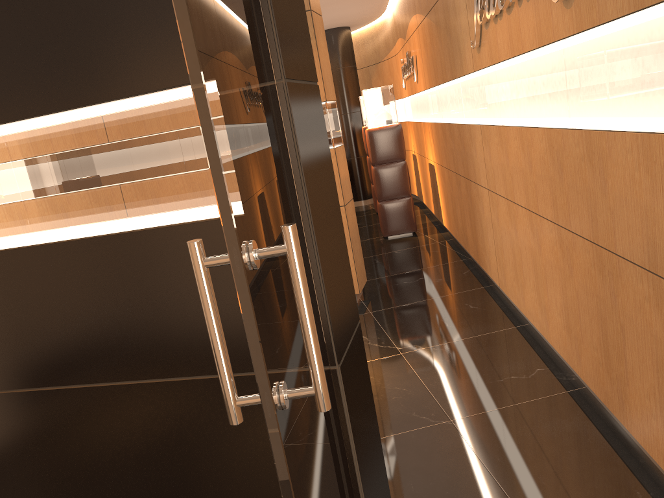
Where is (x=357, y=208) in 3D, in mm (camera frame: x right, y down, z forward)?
(488, -773, 10962)

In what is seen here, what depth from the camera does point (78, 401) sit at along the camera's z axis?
2.05 metres

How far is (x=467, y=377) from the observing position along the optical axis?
3570 millimetres

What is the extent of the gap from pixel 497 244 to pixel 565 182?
1.80 m

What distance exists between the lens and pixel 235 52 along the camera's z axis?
3.45 ft

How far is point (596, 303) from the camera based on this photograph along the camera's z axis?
107 inches

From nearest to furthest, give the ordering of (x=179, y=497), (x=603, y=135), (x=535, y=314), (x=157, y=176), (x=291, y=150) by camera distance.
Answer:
1. (x=291, y=150)
2. (x=157, y=176)
3. (x=179, y=497)
4. (x=603, y=135)
5. (x=535, y=314)

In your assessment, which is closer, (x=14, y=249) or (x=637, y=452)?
(x=14, y=249)

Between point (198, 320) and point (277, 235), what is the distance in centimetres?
79

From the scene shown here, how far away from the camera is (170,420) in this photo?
78.1 inches

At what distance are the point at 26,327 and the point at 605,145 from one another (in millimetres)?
2310

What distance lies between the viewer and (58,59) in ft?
5.71

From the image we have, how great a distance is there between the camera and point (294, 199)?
1.59 metres

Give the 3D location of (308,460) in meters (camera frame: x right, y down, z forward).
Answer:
(-0.05, 0.41, 1.11)

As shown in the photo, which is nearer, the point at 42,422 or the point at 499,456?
the point at 42,422

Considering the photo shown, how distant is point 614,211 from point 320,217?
131 centimetres

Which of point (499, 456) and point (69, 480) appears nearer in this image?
point (69, 480)

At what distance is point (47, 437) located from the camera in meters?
2.12

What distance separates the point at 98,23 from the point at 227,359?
48.7 inches

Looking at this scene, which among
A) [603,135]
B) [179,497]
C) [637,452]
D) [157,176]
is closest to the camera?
[157,176]

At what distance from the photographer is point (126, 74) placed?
1.71 meters

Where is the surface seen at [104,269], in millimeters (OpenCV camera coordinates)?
(-747, 67, 1890)

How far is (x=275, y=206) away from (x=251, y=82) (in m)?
0.26
